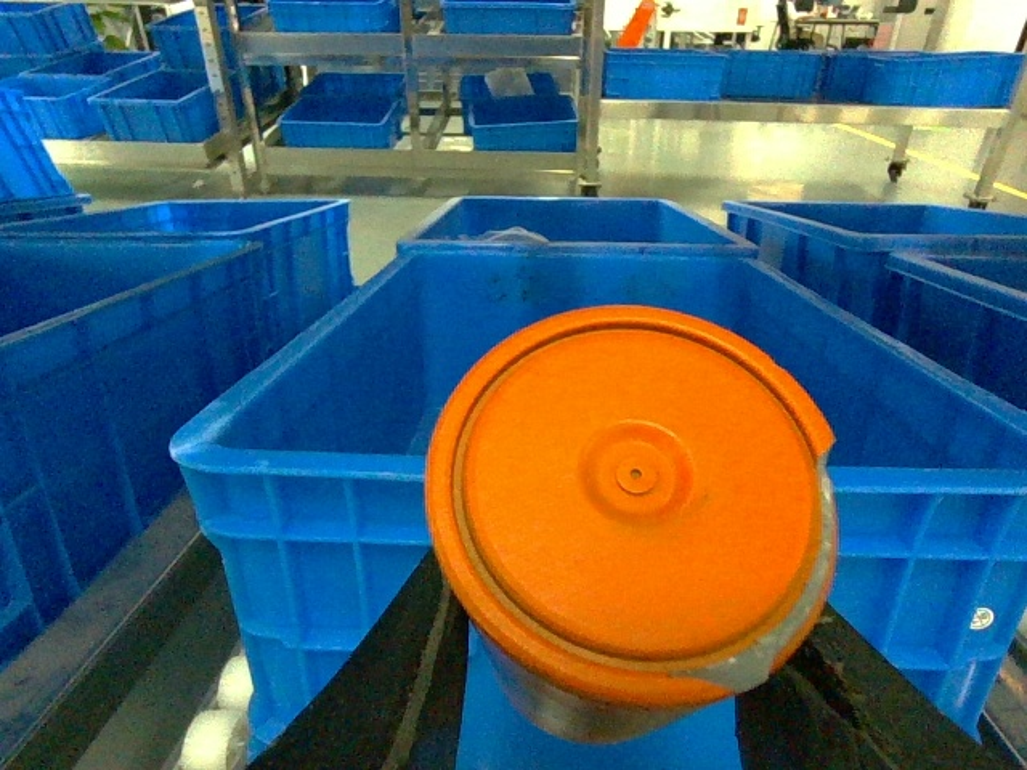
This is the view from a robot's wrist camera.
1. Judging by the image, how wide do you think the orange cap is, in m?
Approximately 0.041m.
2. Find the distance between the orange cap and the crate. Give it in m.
approx 0.553m
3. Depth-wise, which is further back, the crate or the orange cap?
The crate is more distant.
